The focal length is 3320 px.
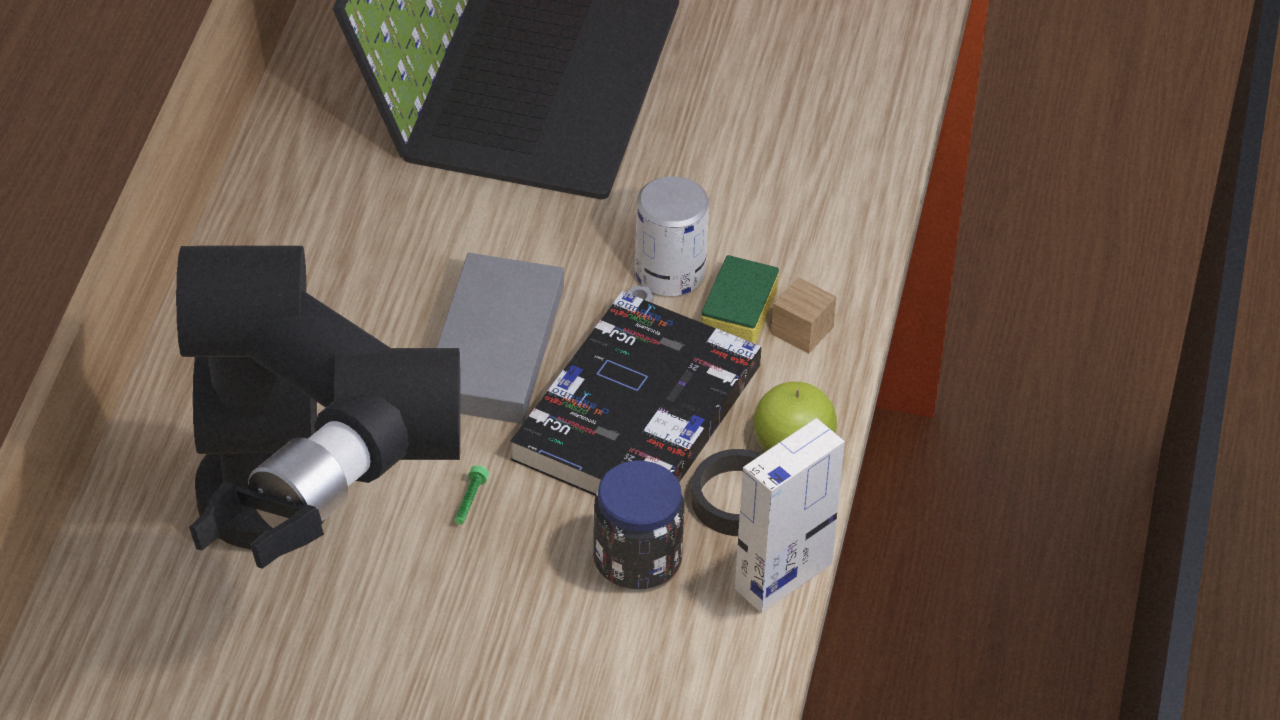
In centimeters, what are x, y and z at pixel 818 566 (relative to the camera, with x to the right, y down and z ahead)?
(17.2, 19.9, 320.2)

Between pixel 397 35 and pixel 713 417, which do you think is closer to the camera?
pixel 713 417

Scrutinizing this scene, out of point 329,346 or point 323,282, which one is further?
point 323,282

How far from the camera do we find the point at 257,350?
2974mm

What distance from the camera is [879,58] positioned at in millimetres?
3714

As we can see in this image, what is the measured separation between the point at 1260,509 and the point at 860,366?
124.4cm

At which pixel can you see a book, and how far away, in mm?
(636, 395), 3324 mm

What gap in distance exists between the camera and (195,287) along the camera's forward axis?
2.96 meters

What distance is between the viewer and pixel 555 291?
341.5 centimetres

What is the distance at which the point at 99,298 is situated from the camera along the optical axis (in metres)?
3.22

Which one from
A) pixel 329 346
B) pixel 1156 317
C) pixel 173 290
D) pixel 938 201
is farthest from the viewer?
pixel 1156 317

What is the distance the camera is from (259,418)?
3.10 meters

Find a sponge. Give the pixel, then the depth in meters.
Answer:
[741,297], 3.409 meters

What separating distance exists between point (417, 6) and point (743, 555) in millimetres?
810

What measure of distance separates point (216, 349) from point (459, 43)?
0.81 m

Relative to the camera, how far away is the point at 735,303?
3.40m

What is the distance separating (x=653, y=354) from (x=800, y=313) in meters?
0.16

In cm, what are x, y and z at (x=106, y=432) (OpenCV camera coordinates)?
(-53.2, 7.2, 331.4)

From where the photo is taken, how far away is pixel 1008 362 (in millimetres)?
4636
